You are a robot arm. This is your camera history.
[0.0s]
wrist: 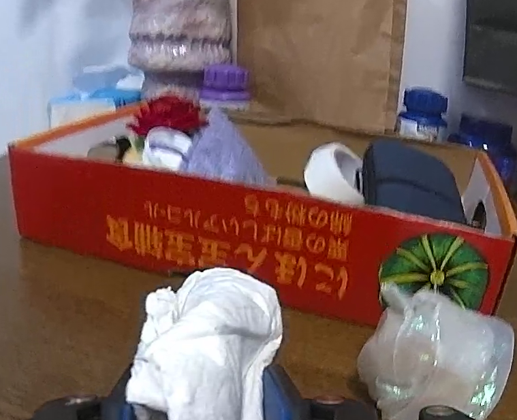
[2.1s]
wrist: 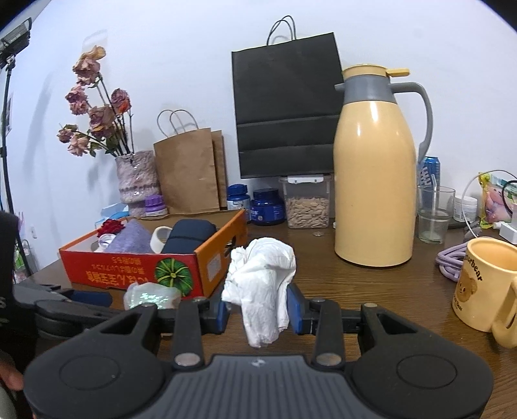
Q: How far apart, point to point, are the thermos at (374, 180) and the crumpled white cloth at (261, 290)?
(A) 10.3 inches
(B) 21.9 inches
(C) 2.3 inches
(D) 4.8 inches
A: A
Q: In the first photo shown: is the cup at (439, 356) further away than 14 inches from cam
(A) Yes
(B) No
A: B
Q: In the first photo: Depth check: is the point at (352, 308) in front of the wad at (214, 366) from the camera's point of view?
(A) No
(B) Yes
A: A
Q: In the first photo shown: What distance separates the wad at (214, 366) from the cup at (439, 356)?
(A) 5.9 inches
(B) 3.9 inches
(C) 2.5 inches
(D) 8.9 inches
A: B
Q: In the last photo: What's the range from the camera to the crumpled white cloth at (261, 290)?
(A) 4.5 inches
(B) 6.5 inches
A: A
